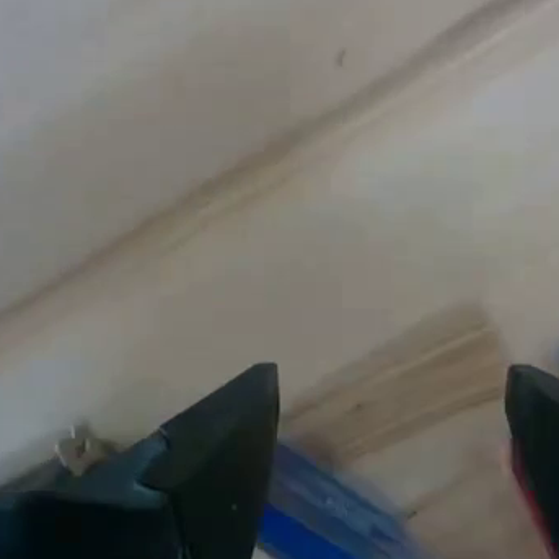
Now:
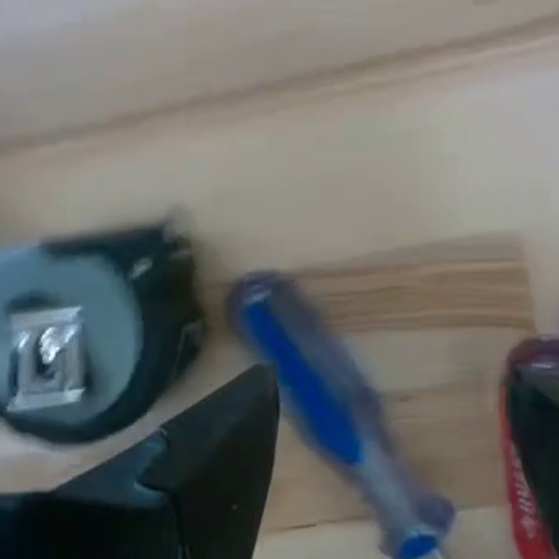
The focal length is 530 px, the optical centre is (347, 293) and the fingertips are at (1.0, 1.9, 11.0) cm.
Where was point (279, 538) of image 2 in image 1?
out of view
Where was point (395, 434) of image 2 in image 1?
[423, 552]
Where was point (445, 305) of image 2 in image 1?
[426, 400]
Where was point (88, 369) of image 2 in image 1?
out of view
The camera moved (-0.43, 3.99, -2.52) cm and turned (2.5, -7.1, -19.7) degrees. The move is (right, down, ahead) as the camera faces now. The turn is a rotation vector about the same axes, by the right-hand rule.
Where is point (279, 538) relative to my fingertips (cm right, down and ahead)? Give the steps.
Same point in image 1: out of view, so can't triangulate
Estimated depth ≈ 17.6 cm
Right of the camera = (x - centre x) · depth / focal length = (279 - 347) · 17.6 / 530 = -2.3 cm
Down from the camera = (y - centre y) · depth / focal length = (538 - 293) · 17.6 / 530 = 8.1 cm
From the fingertips = (right, down, depth) - fingertips = (-2.3, 8.1, 17.6) - (1.0, 1.9, 11.0) = (-3.3, 6.2, 6.6) cm
If I closed now, would that point be between the fingertips? no
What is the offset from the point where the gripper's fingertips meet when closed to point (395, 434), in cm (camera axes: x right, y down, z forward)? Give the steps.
Same point in image 1: (423, 552)
Lens distortion: small
Without the rotation = (423, 552) rotated by (-2.5, 7.1, 19.7) degrees = (392, 608)
Shift in y = 608 - 434 = 174 px
Pixels from centre = 608 - 293 = 315 px
Depth = (focal length · move down - pixels from centre · move ahead) / shift = (530 · 3.99 - 315 · (-2.52)) / 174 = (2114.7 - (-793.8)) / 174 = 2908.5 / 174 = 16.7 cm
Right of the camera = (x - centre x) · depth / focal length = (395 - 347) · 16.7 / 530 = 1.5 cm
Down from the camera = (y - centre y) · depth / focal length = (434 - 293) · 16.7 / 530 = 4.4 cm
From the fingertips = (right, down, depth) - fingertips = (1.5, 4.4, 16.7) - (1.0, 1.9, 11.0) = (0.5, 2.5, 5.7) cm
If I closed now, would that point be between the fingertips? no
